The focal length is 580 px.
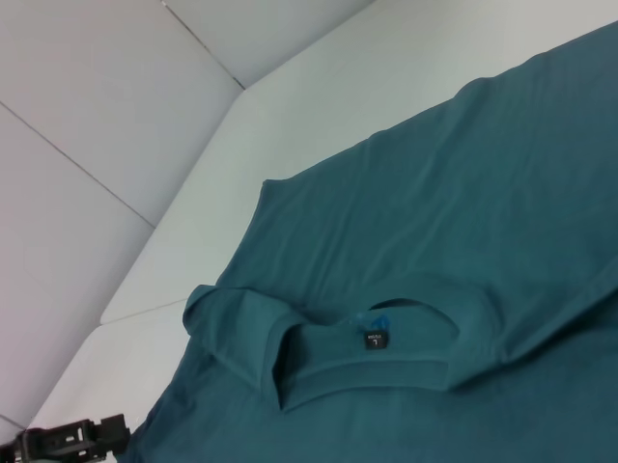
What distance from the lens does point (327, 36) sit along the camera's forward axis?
3.540ft

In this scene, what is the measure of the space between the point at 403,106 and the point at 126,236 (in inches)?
22.94

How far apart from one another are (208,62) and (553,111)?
0.888 meters

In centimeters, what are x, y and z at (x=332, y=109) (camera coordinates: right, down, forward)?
(2.5, -17.4, 81.4)

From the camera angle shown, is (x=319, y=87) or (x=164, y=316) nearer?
(x=164, y=316)

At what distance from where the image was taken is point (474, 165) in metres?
0.485

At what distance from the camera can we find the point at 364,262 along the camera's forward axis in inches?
19.83

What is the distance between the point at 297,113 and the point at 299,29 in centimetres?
26.4

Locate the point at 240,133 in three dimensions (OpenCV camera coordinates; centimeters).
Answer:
(-13.3, -18.2, 105.9)

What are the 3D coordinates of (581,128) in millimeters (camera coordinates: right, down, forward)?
(192, -76, 424)

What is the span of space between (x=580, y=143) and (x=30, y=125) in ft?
2.739

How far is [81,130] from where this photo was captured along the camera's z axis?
100.0 centimetres

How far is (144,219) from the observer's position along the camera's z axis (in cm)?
105.6

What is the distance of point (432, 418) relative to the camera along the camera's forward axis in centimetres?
34.7

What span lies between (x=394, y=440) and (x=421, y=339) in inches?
2.80

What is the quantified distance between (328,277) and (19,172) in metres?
0.627

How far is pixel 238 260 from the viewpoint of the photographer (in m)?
0.679

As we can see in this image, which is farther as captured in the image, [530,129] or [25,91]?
[25,91]

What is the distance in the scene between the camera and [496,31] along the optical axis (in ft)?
2.030

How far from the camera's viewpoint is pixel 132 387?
26.50 inches

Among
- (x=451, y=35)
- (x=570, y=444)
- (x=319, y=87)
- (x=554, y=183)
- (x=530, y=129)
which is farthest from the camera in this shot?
(x=319, y=87)

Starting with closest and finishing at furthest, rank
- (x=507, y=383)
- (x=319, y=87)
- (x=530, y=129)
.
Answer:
(x=507, y=383), (x=530, y=129), (x=319, y=87)
